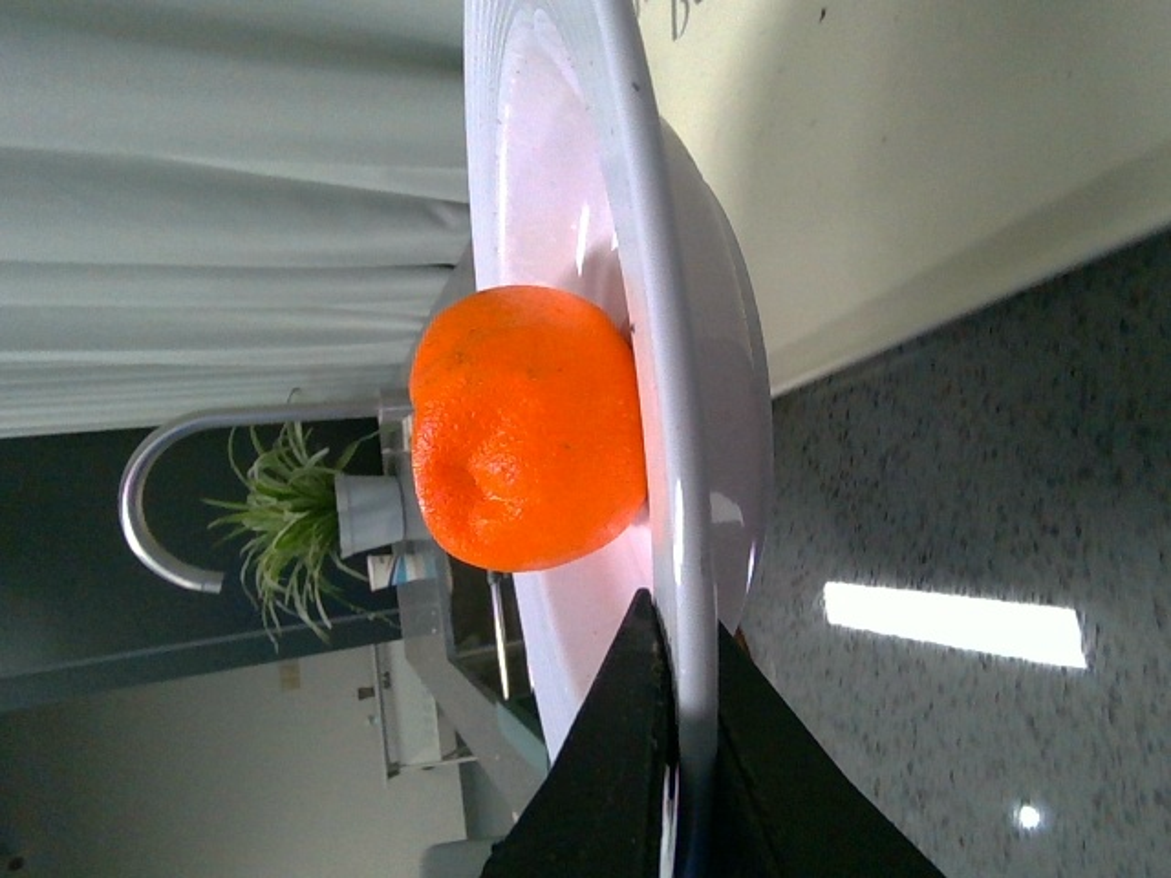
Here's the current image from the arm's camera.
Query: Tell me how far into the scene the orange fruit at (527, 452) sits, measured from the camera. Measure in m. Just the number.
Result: 0.134
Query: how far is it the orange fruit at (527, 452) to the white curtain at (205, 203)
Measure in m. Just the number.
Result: 0.577
